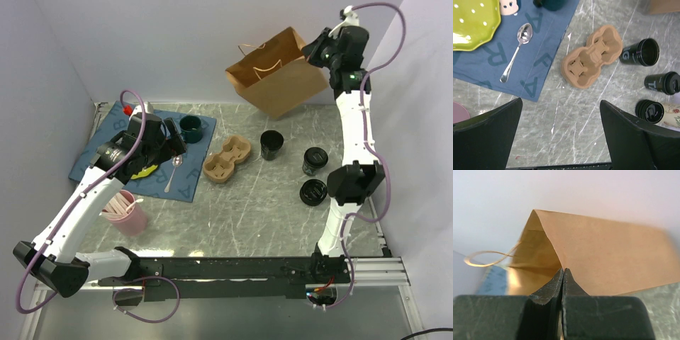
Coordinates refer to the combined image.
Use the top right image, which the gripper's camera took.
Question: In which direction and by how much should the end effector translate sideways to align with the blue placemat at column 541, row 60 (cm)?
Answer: left 6.8

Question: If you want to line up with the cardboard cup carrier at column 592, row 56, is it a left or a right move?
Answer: right

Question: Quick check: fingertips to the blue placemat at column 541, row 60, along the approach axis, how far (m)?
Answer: 0.232

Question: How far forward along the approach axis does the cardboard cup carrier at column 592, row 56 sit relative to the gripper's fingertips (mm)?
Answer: 238

